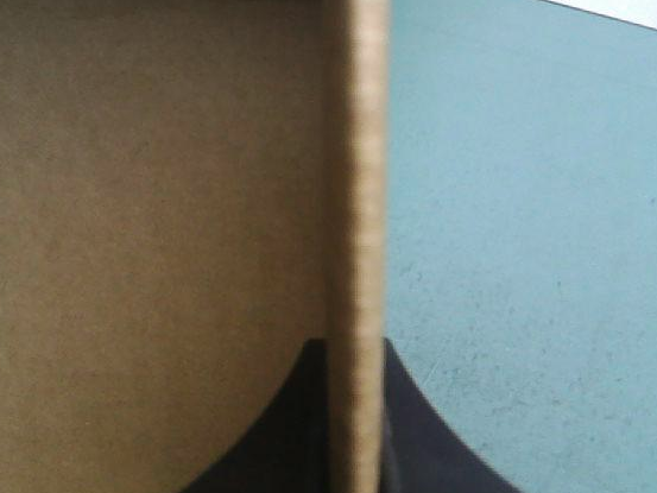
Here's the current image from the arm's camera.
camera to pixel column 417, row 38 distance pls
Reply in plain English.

Roughly 43.1 cm.

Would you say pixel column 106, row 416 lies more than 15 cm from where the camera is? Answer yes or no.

Yes

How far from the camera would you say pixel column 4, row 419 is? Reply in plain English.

19.7 cm or so.

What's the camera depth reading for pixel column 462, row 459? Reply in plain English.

7.8 cm.

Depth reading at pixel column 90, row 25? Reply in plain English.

Close to 17.5 cm.

